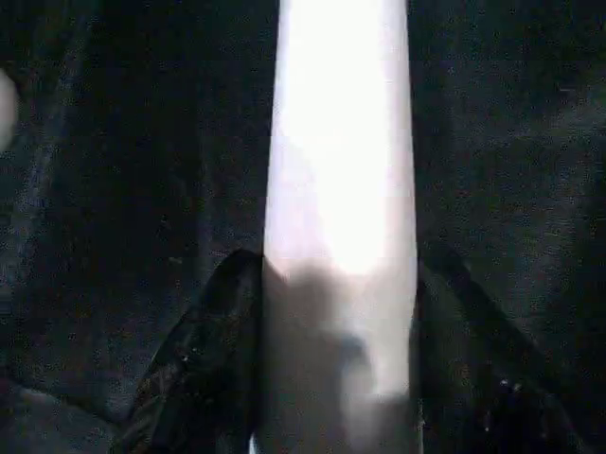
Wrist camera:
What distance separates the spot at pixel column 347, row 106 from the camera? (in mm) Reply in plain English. 87 millimeters or so.
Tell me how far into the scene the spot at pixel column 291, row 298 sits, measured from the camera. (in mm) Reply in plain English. 82 millimeters from the camera.
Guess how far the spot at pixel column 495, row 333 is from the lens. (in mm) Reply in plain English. The depth is 67 millimeters.
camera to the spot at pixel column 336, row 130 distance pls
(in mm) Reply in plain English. 86 millimeters, roughly.
